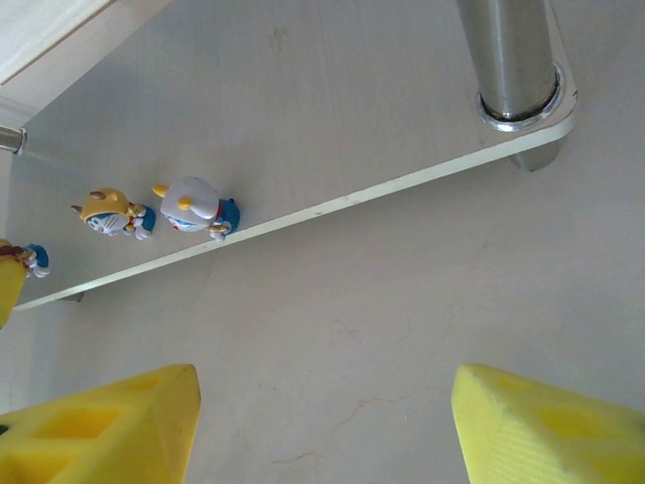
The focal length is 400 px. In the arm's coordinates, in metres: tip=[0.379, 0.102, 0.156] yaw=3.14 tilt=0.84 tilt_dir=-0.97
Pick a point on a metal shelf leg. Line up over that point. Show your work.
Metal shelf leg: pixel (514, 61)
Going straight down, the gripper lands at: (465, 348)
Offset right in the image ≈ 0.044 m
Offset up in the image ≈ 0.093 m
Image right, in the arm's axes = (cos(yaw), sin(yaw)) = (cos(3.14), sin(3.14)) = (-1.000, 0.002)
Image up, in the arm's axes = (-sin(yaw), cos(yaw)) = (-0.002, -1.000)
Move = offset right × image right + offset up × image up = 0.044 × (-1.000, 0.002) + 0.093 × (-0.002, -1.000) = (-0.044, -0.093) m
Goal = tip + move = (0.379, 0.102) + (-0.044, -0.093) = (0.335, 0.009) m
Length of the move = √((-0.044)² + (-0.093)²) = 0.103 m
Already lined up (within 0.02 m)? 0.103 ≥ 0.02, so no
